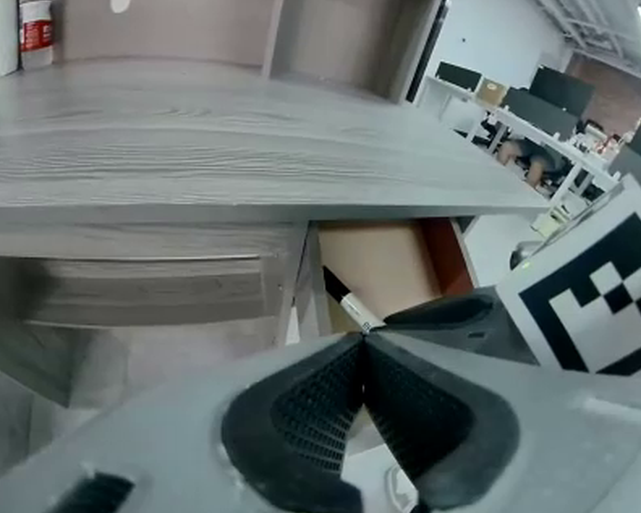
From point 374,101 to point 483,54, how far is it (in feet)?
14.012

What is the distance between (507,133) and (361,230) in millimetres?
3289

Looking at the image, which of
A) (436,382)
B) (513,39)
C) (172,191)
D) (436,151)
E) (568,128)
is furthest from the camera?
(513,39)

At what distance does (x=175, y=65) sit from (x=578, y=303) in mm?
512

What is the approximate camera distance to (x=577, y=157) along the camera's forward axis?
45.17 inches

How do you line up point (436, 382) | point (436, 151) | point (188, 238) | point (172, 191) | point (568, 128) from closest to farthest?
point (436, 382) < point (172, 191) < point (188, 238) < point (436, 151) < point (568, 128)

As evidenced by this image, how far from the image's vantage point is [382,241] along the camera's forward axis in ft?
0.968

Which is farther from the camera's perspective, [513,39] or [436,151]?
[513,39]

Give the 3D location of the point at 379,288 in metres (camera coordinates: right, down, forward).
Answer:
(0.066, 0.038, 0.272)

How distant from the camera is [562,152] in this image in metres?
1.266

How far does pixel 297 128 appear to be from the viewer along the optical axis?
19.6 centimetres

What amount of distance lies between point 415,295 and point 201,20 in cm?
57.8

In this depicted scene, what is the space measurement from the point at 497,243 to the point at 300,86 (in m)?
1.473

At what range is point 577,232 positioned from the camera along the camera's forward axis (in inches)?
2.23

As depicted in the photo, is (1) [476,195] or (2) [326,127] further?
(2) [326,127]

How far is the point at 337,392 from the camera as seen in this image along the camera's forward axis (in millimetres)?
93

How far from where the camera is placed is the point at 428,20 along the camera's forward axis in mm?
272

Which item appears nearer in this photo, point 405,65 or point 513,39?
point 405,65

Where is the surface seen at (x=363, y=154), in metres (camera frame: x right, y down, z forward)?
(0.034, -0.083, 0.185)

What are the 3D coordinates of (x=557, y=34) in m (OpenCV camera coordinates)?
(4.302, -4.037, 2.026)

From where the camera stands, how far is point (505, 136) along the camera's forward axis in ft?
7.395

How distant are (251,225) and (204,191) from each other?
0.069 meters

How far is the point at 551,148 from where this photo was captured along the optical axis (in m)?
1.586
